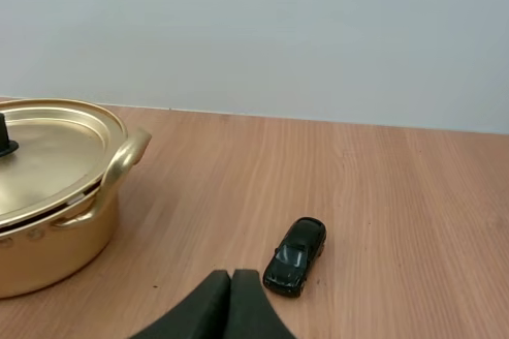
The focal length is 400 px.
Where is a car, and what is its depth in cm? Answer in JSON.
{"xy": [300, 248], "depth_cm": 28.0}
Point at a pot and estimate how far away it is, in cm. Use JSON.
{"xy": [39, 167], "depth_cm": 25.8}
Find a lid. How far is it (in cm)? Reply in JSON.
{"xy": [19, 168], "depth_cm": 25.4}
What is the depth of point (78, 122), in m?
0.32
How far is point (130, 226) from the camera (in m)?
0.32
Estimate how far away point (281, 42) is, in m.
0.44
